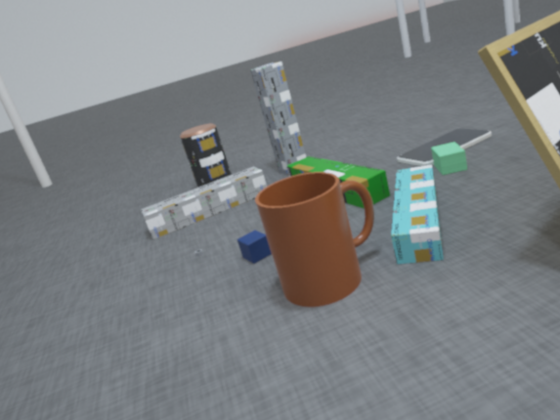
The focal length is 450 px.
- Pick the farther one: the mug seen at <314, 236> or the box seen at <279, 114>.
- Seen from the camera, of the mug seen at <314, 236> and the box seen at <279, 114> the further one is the box.
- Pick the farther one: pixel <34, 197> or the block seen at <449, 158>.
- Seen from the camera, of pixel <34, 197> and the block seen at <449, 158> the further one is pixel <34, 197>.
- Pick the farther one: pixel <513, 137> or pixel <337, 190>.
- Seen from the camera, of pixel <513, 137> and pixel <337, 190> the further one is pixel <513, 137>.
- Pick the farther one: pixel <366, 202> or pixel <463, 161>.
- Seen from the camera, of pixel <366, 202> and pixel <463, 161> the further one is pixel <463, 161>.
- Let me know the depth of pixel <4, 419>.
- Along the camera's viewing axis, pixel <4, 419> is 40.4 cm out.
